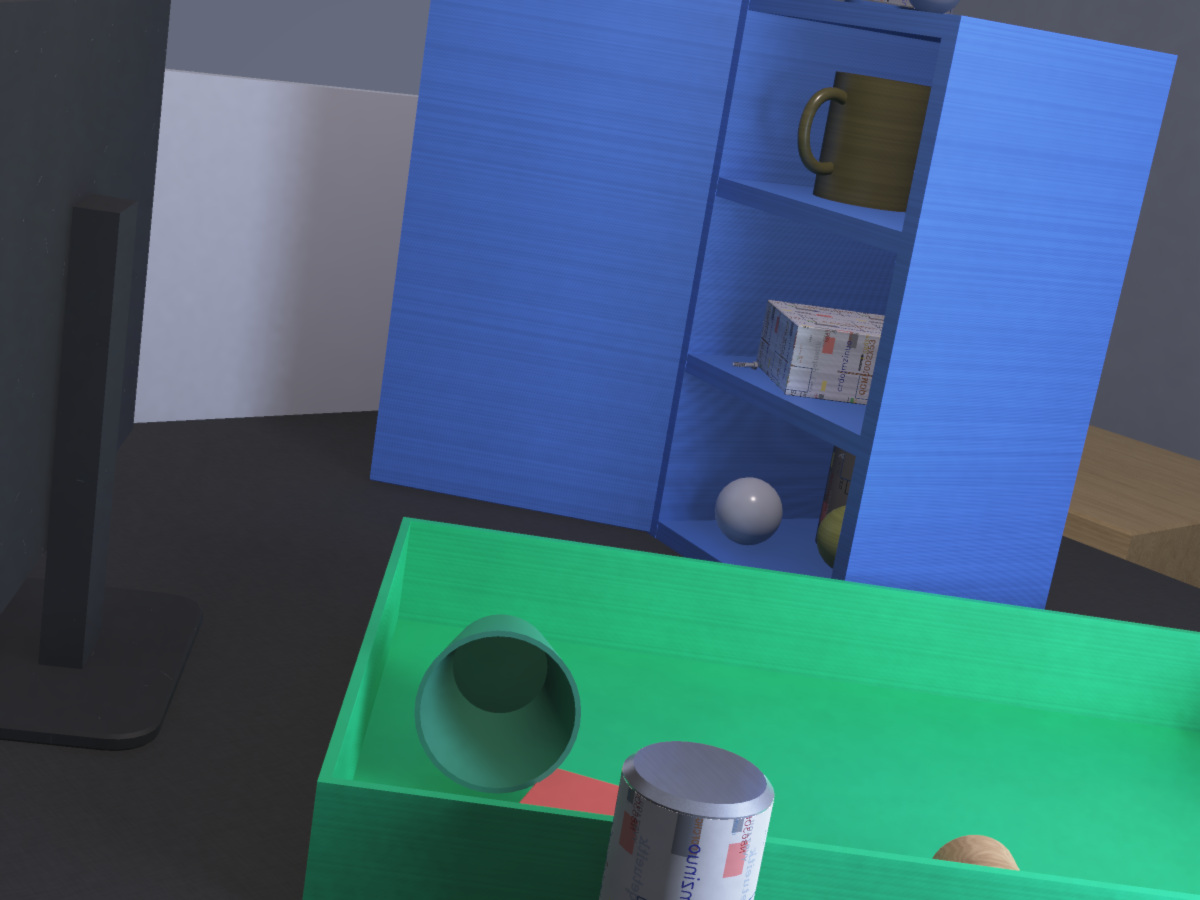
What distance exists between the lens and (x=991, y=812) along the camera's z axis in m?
0.998

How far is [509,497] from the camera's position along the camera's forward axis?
4.733 ft

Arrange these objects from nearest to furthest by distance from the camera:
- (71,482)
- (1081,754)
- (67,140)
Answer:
(67,140)
(71,482)
(1081,754)

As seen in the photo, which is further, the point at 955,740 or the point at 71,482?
the point at 955,740

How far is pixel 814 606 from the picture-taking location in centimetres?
115.1

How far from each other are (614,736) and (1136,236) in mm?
3989

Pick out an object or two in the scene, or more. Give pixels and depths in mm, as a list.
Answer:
- ball (748, 511): 1367 mm

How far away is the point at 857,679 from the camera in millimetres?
1166

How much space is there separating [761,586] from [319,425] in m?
0.611

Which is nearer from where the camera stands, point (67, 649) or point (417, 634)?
point (67, 649)

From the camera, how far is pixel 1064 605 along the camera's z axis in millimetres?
1428

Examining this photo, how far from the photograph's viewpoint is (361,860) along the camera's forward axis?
2.492 feet

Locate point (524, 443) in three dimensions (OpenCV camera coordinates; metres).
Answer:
(-0.065, -0.006, 1.429)

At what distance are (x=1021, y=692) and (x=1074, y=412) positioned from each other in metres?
0.233

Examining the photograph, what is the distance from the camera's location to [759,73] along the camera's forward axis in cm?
133.9

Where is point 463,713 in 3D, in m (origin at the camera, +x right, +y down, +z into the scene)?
(-0.080, 0.153, 0.968)

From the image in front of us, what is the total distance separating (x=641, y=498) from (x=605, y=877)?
2.376ft

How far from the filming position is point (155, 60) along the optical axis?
111.4 centimetres
